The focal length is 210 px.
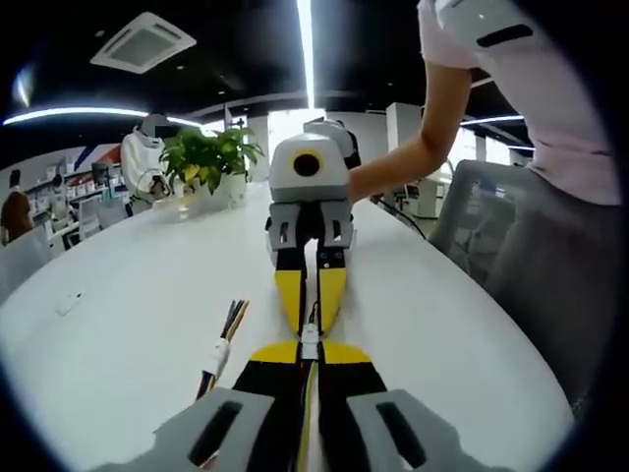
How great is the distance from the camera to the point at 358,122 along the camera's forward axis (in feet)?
14.63

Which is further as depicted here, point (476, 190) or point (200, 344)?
point (476, 190)

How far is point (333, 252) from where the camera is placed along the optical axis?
171 mm

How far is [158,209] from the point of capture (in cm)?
59.5

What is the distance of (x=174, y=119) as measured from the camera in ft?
12.15

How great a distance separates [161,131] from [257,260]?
62.45 inches

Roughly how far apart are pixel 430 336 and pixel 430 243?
25.2 centimetres

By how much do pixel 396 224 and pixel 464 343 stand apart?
346mm

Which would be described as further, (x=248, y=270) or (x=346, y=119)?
(x=346, y=119)

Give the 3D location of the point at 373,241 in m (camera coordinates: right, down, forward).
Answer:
(0.105, -0.003, 0.350)

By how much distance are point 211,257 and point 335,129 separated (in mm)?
264

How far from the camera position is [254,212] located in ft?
1.96

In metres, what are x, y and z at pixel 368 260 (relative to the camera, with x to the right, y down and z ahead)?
(0.077, 0.024, 0.286)

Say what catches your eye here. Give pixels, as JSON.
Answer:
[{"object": "spare cable", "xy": [223, 343]}, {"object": "table", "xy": [128, 324]}]

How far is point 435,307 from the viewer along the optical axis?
0.579 feet

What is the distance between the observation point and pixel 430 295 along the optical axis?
19.6 centimetres

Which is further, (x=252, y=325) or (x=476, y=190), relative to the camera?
(x=476, y=190)

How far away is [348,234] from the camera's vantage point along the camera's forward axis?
0.18 metres
